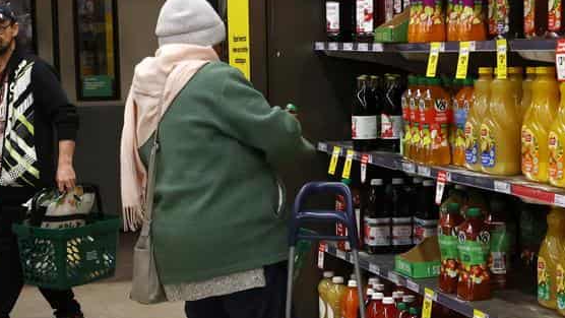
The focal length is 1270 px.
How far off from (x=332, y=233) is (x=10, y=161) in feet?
6.90

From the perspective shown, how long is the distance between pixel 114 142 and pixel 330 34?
6481 mm

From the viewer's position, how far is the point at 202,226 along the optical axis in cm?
443

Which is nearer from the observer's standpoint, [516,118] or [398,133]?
[516,118]

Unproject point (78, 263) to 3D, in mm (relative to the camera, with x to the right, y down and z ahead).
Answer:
(-1080, 554, 6702)

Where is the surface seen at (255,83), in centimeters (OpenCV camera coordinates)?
(-12, -33, 563)

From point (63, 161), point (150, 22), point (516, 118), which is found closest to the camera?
point (516, 118)

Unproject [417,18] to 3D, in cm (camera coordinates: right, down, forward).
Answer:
(49, -51, 469)

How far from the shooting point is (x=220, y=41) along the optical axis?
4.67 meters

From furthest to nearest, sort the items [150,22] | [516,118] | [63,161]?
[150,22]
[63,161]
[516,118]

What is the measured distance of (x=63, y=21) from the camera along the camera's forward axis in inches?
462

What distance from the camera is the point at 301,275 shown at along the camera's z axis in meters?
5.59

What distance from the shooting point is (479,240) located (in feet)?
14.4

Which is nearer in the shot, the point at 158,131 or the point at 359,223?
the point at 158,131

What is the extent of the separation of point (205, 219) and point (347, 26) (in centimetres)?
139

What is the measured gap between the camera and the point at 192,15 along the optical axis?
4.55 meters

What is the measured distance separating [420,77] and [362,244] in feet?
2.98

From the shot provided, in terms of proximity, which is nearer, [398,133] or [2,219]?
[398,133]

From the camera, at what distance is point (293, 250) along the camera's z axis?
4486 mm

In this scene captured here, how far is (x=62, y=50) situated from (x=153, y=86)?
24.2ft

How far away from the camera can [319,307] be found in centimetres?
560

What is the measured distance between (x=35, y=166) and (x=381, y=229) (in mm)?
2326

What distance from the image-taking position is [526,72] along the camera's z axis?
14.1 feet
